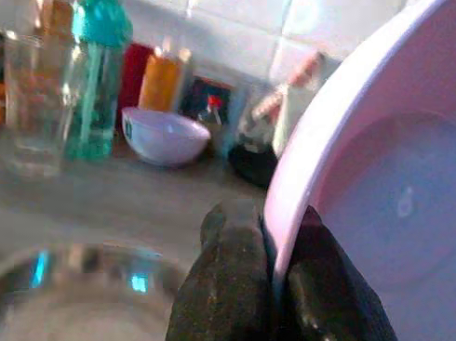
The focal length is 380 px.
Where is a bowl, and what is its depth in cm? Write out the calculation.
Pixel: (144, 129)
Edge pixels: (123, 133), (205, 145)
Span in pixels = √((205 − 123)² + (145 − 133)²) = 83 px
True span ≈ 12.5 cm
Depth = focal length × true span / span in pixels = 380 × 12.5 / 83 = 57.2 cm
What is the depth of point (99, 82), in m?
0.481
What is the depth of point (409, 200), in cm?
13.2
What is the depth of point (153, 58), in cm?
63.5
